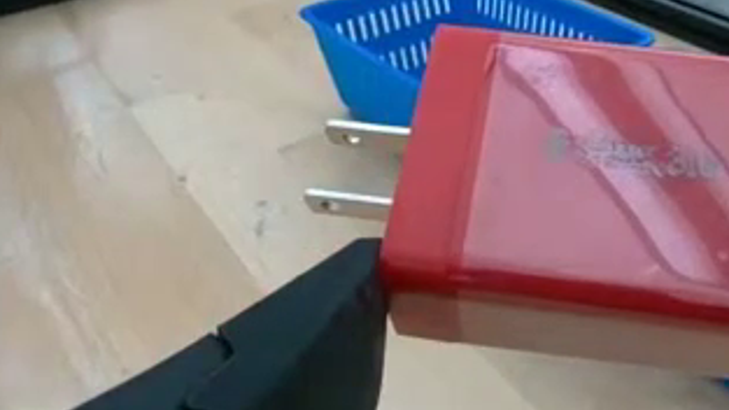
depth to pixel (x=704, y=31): 436mm
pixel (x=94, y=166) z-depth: 412mm
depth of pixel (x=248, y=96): 456mm
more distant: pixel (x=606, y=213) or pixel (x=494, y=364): Pixel (x=494, y=364)
